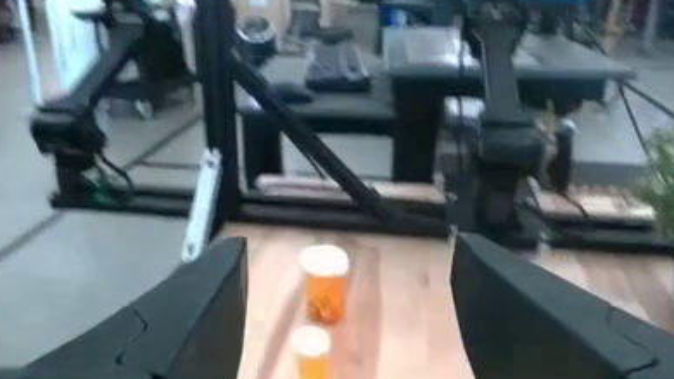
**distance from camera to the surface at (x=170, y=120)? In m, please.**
Approx. 3.88m.

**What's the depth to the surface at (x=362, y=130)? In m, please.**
Approx. 1.13m.

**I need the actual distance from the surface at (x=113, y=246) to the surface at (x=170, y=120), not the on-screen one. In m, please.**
Approx. 1.66m.

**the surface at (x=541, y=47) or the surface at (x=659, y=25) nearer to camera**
The surface at (x=541, y=47).

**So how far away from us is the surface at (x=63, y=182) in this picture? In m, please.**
Approx. 0.80m.

